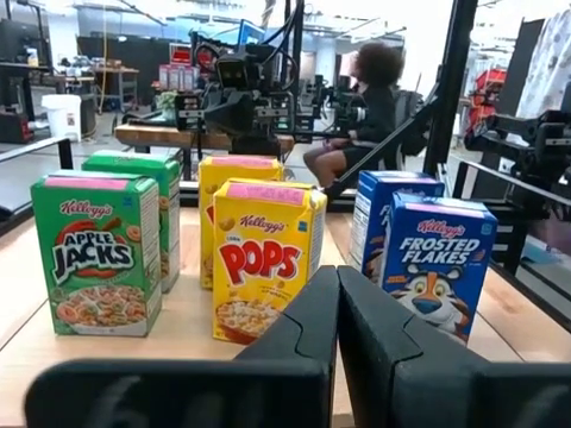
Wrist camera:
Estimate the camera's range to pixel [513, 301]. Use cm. 48.7
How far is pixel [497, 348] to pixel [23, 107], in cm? 586.1
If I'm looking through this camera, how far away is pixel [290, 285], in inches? 11.3
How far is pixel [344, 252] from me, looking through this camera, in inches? 23.7
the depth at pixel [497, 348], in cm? 31.9
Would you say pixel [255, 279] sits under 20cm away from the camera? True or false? False.
